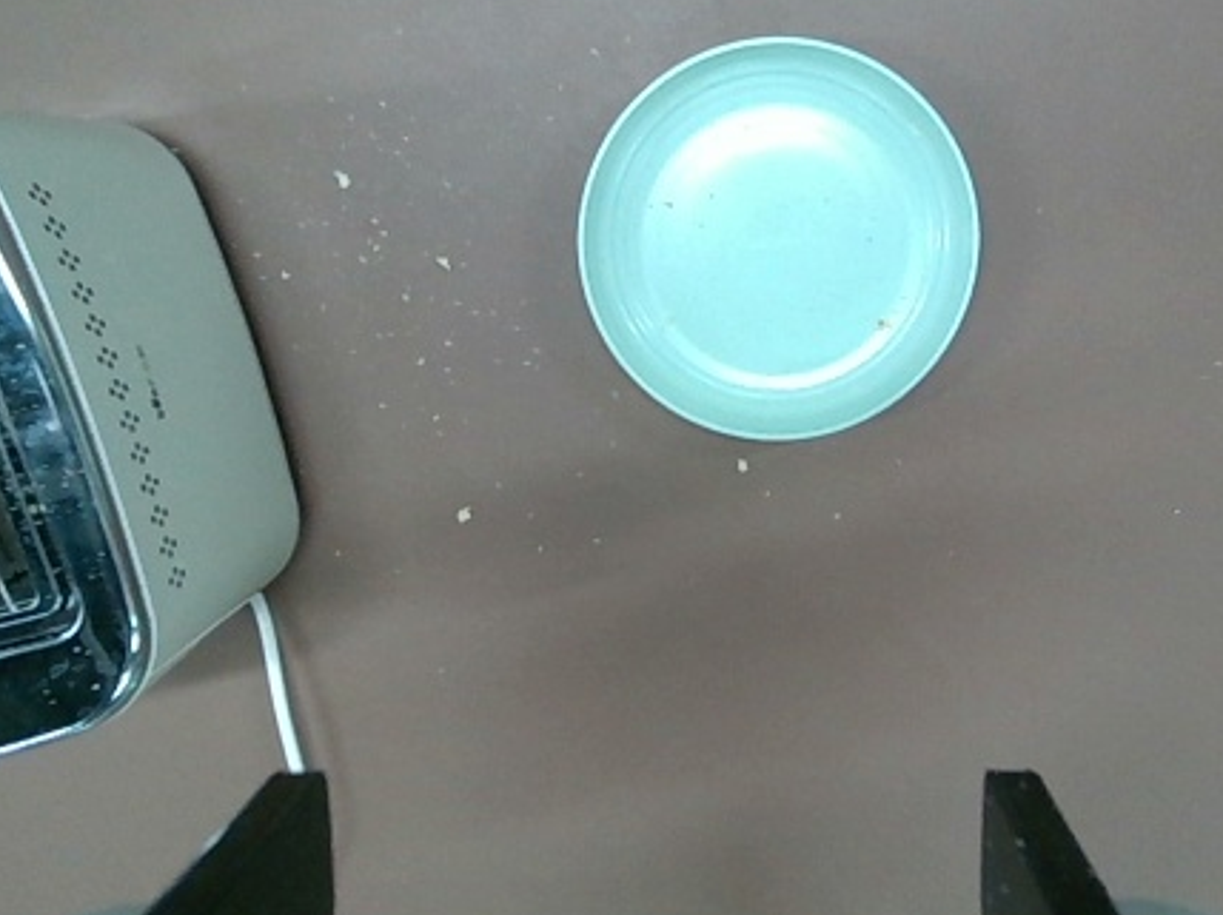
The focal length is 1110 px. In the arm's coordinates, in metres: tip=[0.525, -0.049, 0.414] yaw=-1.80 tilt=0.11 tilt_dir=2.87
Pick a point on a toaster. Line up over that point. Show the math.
Toaster: pixel (9, 437)
Going straight down, the gripper lands at: (714, 340)
Error right in the image ≈ -0.251 m
Error up in the image ≈ -0.001 m
Image right, in the arm's axes = (cos(yaw), sin(yaw)) = (cos(-1.80), sin(-1.80)) = (-0.227, -0.974)
Image up, in the arm's axes = (-sin(yaw), cos(yaw)) = (0.974, -0.227)
Move = error right × image right + error up × image up = -0.251 × (-0.227, -0.974) + (-0.001) × (0.974, -0.227) = (0.056, 0.245) m
New position = tip + move = (0.525, -0.049) + (0.056, 0.245) = (0.581, 0.196) m
Distance to move = √(0.056² + 0.245²) = 0.251 m
Lined up before the move (within 0.02 m)? 0.251 ≥ 0.02, so no
